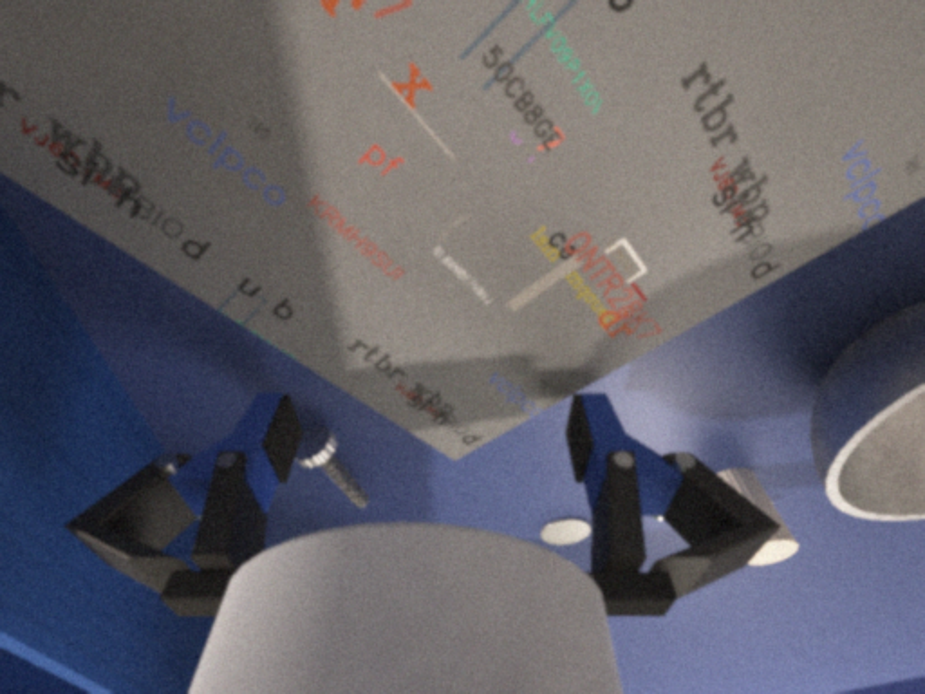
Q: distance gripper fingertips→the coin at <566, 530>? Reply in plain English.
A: The gap is 11.3 centimetres.
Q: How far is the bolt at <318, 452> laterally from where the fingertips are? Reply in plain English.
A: Best guess: 3.8 centimetres to the left.
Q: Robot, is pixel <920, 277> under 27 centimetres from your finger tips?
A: Yes.
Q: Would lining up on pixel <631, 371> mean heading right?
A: Yes.
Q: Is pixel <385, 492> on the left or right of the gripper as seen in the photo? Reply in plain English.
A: From what I can see, left.
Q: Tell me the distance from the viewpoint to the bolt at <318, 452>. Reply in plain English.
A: 14.8 centimetres or so.
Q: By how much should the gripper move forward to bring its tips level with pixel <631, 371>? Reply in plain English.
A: 1.5 centimetres ahead.
